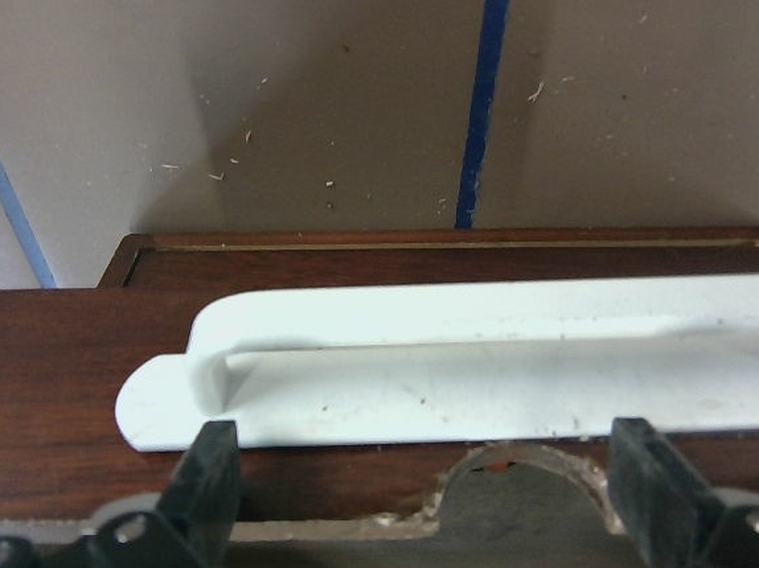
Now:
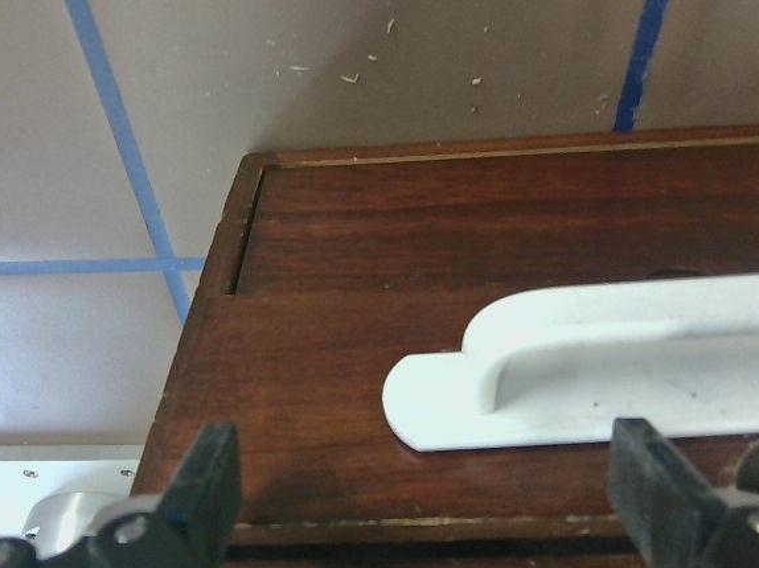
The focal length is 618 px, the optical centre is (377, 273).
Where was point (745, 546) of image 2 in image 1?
on the gripper
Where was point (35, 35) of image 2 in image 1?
out of view
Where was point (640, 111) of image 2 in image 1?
[476, 213]
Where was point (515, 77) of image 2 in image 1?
[363, 181]
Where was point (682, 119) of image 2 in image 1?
[514, 221]
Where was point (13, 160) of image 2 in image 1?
out of view
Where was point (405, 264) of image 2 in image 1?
hidden
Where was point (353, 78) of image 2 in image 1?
[219, 176]
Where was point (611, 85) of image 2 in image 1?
[448, 191]
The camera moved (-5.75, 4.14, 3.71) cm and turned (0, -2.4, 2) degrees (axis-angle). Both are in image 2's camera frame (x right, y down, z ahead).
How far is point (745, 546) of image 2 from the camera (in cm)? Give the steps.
Same point in image 1: it moves with the camera, so can't triangulate
Estimated depth ≈ 8.9 cm
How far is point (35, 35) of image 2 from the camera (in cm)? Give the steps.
Same point in image 1: out of view, so can't triangulate
Estimated depth ≈ 26.5 cm
